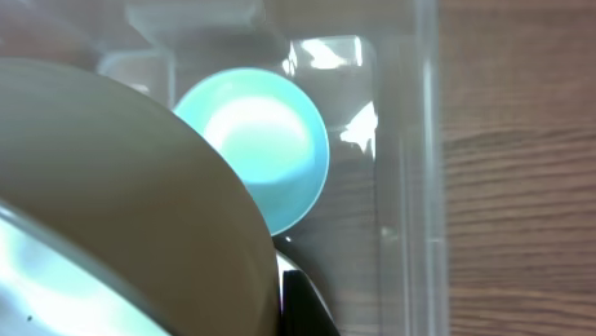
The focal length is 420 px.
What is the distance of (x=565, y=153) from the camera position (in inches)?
12.85

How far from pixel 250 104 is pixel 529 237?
0.23m

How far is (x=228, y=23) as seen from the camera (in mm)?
301

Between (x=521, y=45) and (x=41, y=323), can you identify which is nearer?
(x=41, y=323)

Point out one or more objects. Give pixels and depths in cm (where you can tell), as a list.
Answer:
- container (409, 105)
- blue bowl (262, 150)
- grey bowl (30, 221): 5.0 cm

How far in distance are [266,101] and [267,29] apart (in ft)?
0.18

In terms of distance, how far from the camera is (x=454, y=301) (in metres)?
0.34

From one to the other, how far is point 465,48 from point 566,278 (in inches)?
7.40

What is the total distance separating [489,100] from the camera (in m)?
0.33

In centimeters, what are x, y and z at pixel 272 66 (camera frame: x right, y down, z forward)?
(-2.2, -8.5, 34.7)

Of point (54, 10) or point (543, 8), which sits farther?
point (543, 8)

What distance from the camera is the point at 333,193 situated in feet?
1.13

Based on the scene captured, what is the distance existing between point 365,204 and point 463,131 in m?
0.10

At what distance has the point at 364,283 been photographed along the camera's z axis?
34.2 cm

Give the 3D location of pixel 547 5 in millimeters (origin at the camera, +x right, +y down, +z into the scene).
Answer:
(192, -125, 327)

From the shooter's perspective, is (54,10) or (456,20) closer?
(54,10)

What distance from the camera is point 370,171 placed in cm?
34.1

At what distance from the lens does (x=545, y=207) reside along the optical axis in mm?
328
